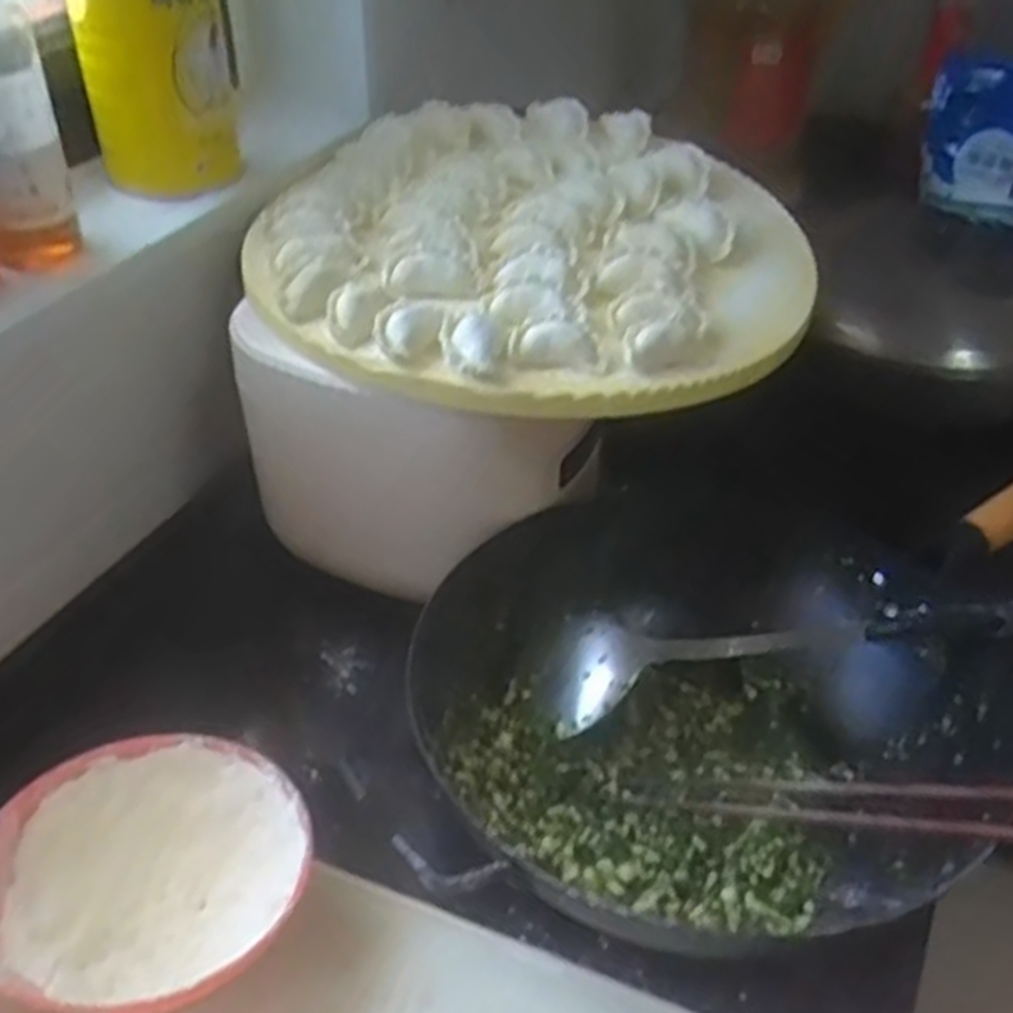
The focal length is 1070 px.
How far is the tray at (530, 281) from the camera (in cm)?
75.7
